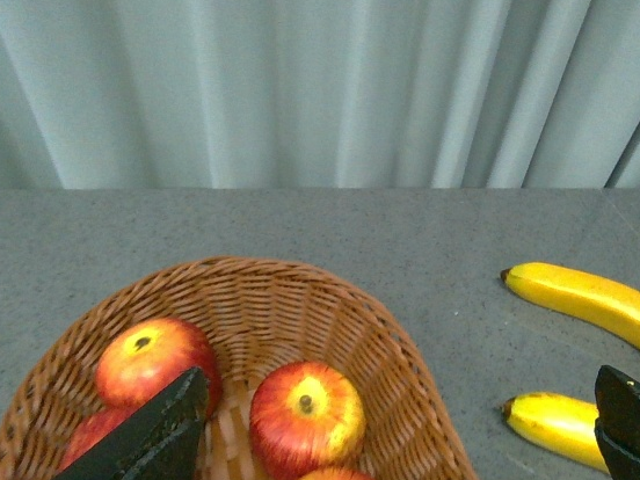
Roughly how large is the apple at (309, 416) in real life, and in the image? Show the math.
Real size ≈ 6.4 cm
Endpoints: (250, 436), (361, 400)
Size in the image = √((361 - 250)² + (436 - 400)²) = 117 px
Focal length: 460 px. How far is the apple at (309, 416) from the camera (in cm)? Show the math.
Depth = focal length × real size / size in the image = 460 × 6.4 / 117 = 25.2 cm
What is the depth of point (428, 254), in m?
0.473
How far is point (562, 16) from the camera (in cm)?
44.4
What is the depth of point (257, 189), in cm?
53.0
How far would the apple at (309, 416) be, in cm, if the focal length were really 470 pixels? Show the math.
Depth = focal length × real size / size in the image = 470 × 6.4 / 117 = 25.7 cm
